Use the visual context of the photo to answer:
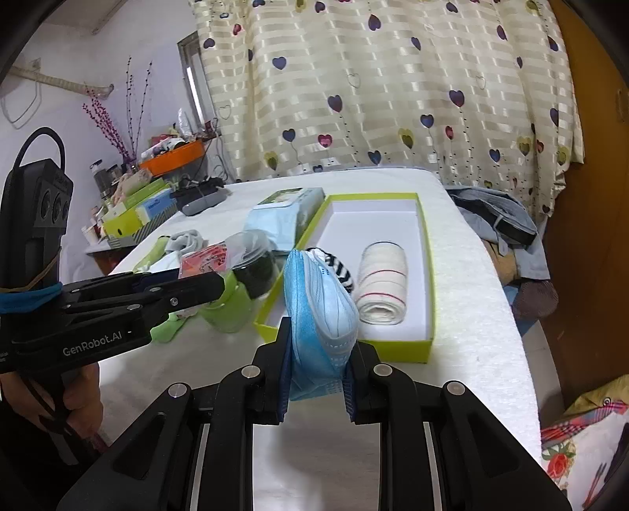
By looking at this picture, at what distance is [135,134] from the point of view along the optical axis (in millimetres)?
813

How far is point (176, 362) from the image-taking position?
220 mm

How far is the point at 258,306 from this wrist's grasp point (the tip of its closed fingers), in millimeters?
156

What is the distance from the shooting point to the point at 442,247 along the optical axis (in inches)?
11.23

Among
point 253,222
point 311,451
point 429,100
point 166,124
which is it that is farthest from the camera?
point 166,124

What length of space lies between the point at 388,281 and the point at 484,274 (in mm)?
142

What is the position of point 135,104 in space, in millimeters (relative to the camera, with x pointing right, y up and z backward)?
(-867, 776, -743)

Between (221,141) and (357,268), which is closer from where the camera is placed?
(357,268)

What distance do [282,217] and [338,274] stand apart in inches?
4.87

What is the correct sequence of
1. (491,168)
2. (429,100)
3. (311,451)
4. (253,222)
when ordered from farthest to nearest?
(491,168)
(429,100)
(253,222)
(311,451)

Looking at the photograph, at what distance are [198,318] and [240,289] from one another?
8.2 centimetres

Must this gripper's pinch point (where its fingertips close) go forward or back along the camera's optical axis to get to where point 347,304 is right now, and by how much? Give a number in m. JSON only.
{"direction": "back", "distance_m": 0.035}

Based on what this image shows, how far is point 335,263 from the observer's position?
0.800 ft

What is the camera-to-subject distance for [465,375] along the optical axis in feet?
0.492

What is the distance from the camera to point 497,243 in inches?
20.09

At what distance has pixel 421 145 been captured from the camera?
0.679m

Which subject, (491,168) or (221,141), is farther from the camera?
(221,141)

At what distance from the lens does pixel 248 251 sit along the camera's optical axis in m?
0.260

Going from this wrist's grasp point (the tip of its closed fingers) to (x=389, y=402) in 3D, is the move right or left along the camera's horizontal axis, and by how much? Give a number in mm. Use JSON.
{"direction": "right", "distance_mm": 22}

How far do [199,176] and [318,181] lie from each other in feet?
2.118

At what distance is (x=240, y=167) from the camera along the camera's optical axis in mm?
769

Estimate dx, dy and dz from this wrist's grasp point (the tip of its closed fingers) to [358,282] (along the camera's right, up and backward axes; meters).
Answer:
(0.039, 0.020, -0.081)

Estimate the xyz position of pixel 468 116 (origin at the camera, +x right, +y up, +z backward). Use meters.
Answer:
(0.532, 0.502, -0.586)

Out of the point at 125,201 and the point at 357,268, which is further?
the point at 125,201

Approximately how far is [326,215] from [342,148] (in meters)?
0.507

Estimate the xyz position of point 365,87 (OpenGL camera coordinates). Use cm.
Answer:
(16.3, 54.3, -59.1)

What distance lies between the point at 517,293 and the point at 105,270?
1769mm
